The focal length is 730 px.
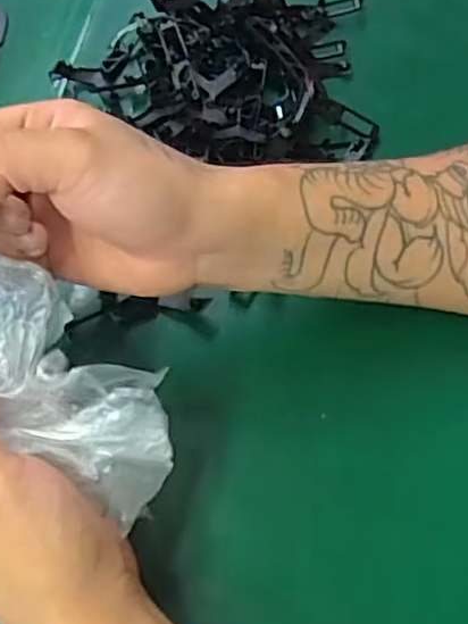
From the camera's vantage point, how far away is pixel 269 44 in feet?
1.46

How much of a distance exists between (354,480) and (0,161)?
230 mm

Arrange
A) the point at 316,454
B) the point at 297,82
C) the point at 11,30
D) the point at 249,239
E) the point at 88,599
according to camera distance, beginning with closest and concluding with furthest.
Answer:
the point at 88,599 → the point at 249,239 → the point at 316,454 → the point at 297,82 → the point at 11,30

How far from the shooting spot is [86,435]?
0.962ft

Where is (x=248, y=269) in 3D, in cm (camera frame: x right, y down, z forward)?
(0.6, -2.0, 33.4)

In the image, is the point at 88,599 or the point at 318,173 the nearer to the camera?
the point at 88,599

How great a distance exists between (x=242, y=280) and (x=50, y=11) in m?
0.30

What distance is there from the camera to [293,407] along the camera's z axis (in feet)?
1.26

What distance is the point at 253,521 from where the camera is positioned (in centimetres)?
36.2

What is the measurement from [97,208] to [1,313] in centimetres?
5.6

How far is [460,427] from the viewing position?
1.272 feet

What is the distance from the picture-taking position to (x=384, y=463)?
0.38m

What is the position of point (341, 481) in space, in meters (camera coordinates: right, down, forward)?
(0.053, 0.083, 0.375)

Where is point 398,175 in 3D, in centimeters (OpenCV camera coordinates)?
(7.8, -6.5, 34.8)

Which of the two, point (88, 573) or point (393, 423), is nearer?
point (88, 573)

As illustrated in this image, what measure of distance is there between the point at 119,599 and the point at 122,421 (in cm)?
6.5

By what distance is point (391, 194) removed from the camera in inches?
13.36

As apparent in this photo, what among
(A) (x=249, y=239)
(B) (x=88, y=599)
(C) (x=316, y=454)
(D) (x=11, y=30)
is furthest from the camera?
(D) (x=11, y=30)

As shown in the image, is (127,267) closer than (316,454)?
Yes

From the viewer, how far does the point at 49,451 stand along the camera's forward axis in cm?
29.4

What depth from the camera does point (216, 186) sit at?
306 mm

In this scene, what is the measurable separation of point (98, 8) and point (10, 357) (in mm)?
336

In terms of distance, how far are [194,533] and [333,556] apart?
0.217 ft
